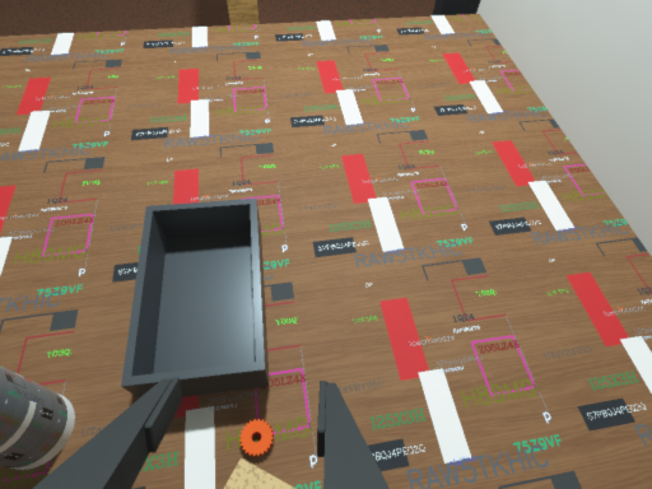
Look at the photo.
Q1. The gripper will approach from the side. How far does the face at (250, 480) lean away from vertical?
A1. 78 deg

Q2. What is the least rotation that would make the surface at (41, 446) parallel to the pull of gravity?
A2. 0 deg

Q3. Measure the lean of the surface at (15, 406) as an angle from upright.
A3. 0 deg

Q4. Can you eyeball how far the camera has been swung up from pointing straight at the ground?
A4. 33 deg

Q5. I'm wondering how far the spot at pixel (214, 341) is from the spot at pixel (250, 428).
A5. 0.100 m

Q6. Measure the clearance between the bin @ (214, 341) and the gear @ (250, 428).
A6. 0.032 m

